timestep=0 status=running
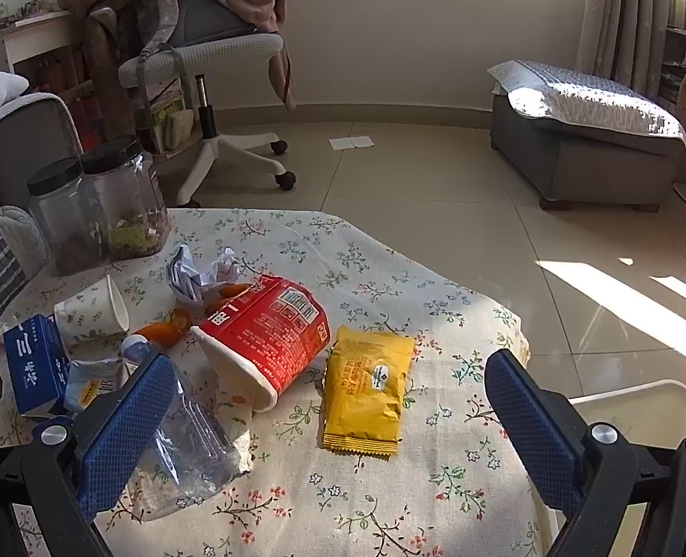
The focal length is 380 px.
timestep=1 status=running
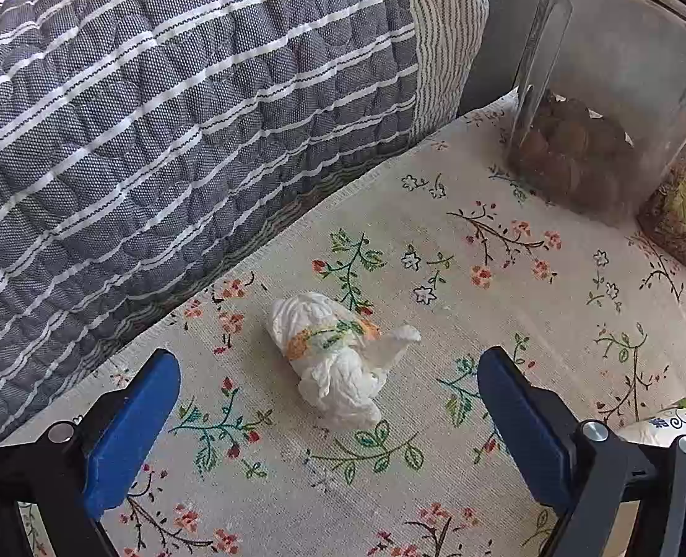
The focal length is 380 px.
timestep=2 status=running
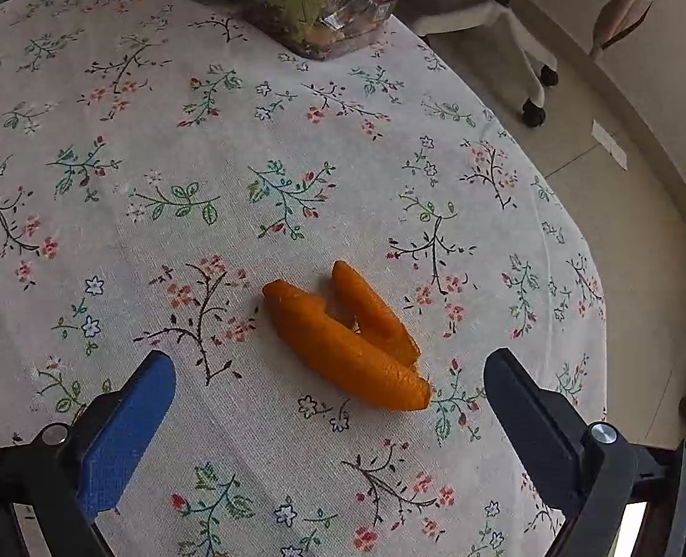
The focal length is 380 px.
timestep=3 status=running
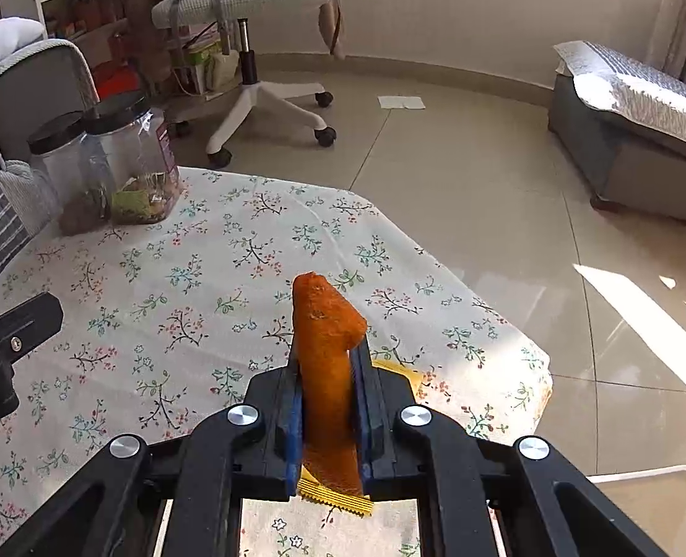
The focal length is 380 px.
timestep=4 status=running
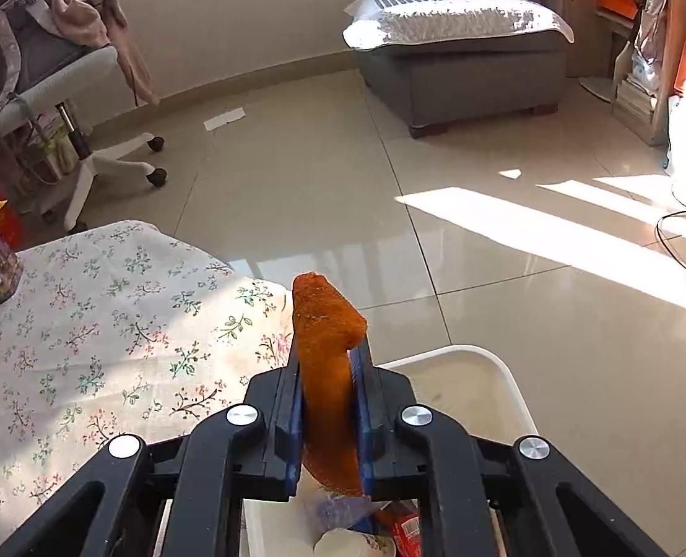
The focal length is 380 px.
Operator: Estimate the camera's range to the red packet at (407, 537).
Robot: 320 millimeters, roughly.
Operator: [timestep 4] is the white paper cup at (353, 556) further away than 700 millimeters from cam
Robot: no
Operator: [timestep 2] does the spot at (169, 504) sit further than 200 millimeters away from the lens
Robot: no
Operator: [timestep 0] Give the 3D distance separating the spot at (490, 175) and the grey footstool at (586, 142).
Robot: Straight line: 400 millimeters.
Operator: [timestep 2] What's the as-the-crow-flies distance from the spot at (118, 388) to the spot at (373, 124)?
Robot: That's roughly 194 millimeters.
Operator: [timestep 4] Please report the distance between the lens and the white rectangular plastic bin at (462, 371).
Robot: The white rectangular plastic bin at (462, 371) sits about 311 millimeters away.
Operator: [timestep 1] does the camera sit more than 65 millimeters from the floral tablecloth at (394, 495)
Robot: yes
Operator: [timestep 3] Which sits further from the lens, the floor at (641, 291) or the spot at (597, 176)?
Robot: The spot at (597, 176).
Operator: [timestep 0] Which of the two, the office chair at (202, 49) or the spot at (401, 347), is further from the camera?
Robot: the office chair at (202, 49)
